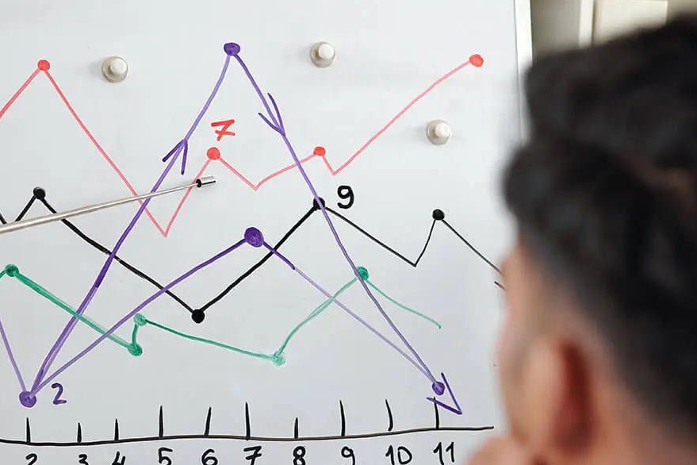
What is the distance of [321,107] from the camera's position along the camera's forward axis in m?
1.60

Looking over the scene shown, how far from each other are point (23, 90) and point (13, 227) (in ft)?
0.56

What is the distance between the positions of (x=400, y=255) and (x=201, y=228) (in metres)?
0.23

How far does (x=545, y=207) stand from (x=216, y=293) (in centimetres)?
98

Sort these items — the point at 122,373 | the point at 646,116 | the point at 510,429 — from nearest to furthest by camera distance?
1. the point at 646,116
2. the point at 510,429
3. the point at 122,373

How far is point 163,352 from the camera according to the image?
1496mm

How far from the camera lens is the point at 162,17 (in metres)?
1.58

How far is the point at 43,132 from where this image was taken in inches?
59.6

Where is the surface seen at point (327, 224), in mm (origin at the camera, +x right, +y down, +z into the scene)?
(-24, -8, 1571)

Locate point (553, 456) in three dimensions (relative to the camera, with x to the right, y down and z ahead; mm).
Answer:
(96, 106, 637)

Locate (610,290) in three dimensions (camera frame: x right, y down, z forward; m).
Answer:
(0.11, 0.02, 0.56)

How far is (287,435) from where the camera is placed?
59.3 inches

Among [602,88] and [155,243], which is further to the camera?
[155,243]

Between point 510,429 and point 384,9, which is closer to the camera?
point 510,429

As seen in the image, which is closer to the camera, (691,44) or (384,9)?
(691,44)

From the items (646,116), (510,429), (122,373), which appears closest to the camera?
(646,116)

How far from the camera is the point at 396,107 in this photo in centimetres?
163

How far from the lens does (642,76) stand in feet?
1.87

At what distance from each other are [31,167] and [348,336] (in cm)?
40

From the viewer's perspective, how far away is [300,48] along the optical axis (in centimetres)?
161

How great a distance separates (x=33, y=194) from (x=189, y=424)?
31cm

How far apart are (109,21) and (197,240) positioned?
270 mm

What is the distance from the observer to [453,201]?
162cm
